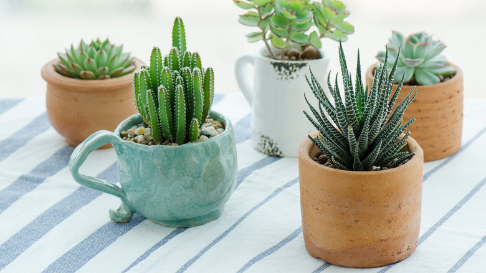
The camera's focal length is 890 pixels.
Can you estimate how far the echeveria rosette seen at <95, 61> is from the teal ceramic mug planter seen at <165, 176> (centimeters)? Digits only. 18.4
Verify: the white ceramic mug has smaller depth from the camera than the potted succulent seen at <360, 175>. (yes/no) No
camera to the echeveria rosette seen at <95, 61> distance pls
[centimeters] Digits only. 80.0
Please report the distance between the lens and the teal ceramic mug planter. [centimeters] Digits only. 66.3
